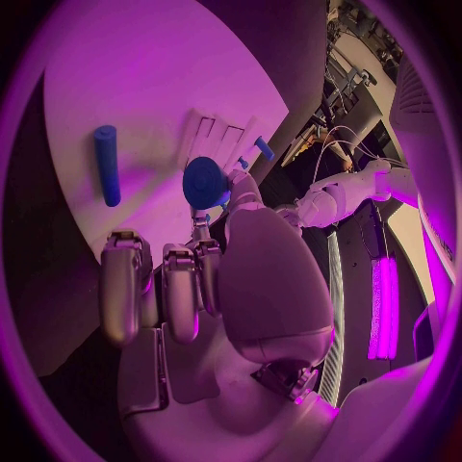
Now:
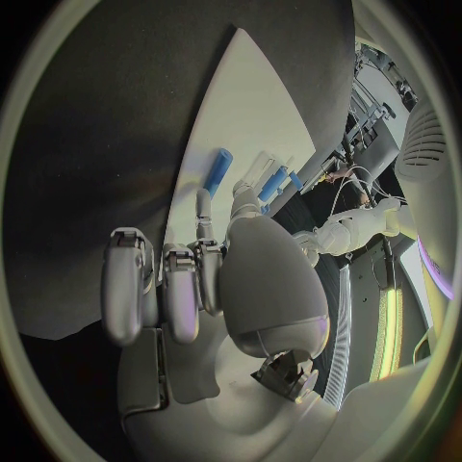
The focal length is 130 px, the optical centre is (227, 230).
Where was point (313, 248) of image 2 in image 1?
[295, 223]
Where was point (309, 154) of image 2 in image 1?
[280, 116]
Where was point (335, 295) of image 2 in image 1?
[324, 262]
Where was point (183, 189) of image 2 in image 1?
[80, 201]
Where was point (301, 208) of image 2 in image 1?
[283, 180]
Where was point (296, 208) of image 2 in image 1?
[278, 181]
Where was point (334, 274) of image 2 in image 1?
[322, 242]
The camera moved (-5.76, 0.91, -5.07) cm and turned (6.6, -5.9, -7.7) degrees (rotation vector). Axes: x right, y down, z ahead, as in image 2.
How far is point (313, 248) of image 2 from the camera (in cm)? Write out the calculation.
In image 1: (295, 223)
Lens distortion: too large to triangulate
Depth ≈ 38.8 cm
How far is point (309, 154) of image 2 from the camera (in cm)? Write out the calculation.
In image 1: (280, 116)
Lens distortion: too large to triangulate
Depth ≈ 29.8 cm
